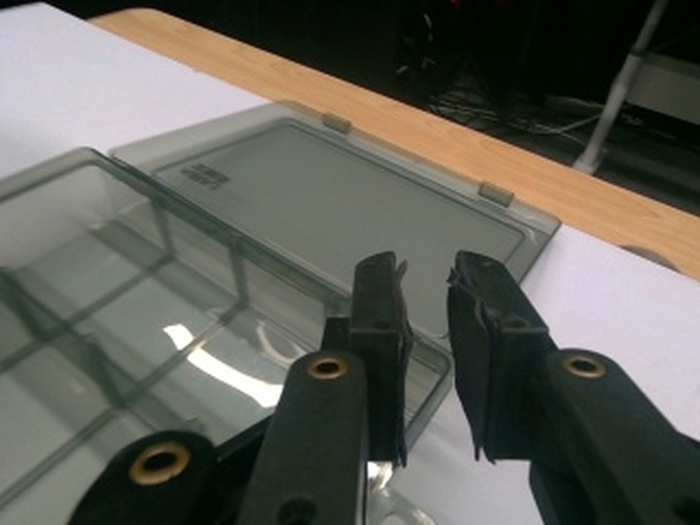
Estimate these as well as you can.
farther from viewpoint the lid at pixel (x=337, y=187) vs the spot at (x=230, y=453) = lid at pixel (x=337, y=187)
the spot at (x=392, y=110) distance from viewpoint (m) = 0.398
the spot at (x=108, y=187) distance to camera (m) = 0.239
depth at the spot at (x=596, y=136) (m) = 1.425
